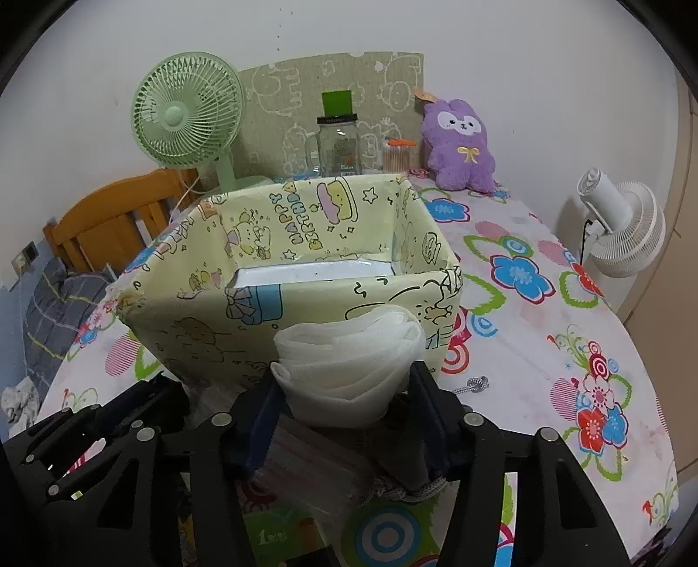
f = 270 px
Input: From the white foam roll @ column 349, row 362, how far is pixel column 388, row 272?
Output: I get 16.6 cm.
Input: If I'm looking through this camera, how far away is the white foam roll @ column 349, row 362?
Output: Roughly 10.1 cm.
Input: Determine whether pixel column 440, row 100 is positioned at a distance of less than 70 cm from the camera. Yes or no?
Output: Yes
Input: Which has the larger distance to the camera, pixel column 313, row 264 or pixel column 369, row 515?
Output: That's pixel column 313, row 264.
Input: closer to camera: pixel column 388, row 272 or pixel column 446, row 409?
Output: Pretty sure it's pixel column 446, row 409.
Input: how far between pixel column 359, row 308 and pixel column 369, row 515
Output: About 11.8 cm apart.
